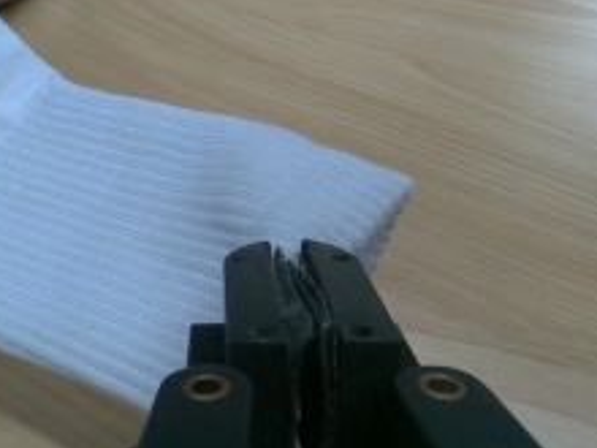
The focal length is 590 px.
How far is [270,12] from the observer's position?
253 millimetres

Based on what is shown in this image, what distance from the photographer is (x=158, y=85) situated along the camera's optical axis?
0.759ft

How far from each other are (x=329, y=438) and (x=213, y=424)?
0.067 ft

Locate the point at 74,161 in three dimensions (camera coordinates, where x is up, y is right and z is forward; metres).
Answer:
(0.015, -0.054, 0.139)

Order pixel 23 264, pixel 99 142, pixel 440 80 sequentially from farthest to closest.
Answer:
pixel 440 80, pixel 99 142, pixel 23 264

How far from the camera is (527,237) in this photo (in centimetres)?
19.0

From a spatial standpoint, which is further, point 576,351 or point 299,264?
point 576,351

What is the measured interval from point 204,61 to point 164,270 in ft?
0.486

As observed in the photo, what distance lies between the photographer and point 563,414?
6.29 inches

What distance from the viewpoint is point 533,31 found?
24.1cm

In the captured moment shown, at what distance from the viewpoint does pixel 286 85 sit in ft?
0.752

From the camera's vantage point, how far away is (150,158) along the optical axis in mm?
132

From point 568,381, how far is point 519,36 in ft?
0.449

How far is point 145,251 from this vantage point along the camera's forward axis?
4.54 inches

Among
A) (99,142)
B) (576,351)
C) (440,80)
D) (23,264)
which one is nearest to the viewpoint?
(23,264)

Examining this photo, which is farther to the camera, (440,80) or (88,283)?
(440,80)

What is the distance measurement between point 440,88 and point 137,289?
0.155 meters

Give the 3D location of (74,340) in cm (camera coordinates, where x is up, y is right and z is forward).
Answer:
(-2.1, -4.1, 10.4)

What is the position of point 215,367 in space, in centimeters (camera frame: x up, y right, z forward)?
(-1.8, -1.0, 7.2)

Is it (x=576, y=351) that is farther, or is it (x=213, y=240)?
(x=576, y=351)

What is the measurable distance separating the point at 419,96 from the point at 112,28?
0.133m

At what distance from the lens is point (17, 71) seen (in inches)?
6.39
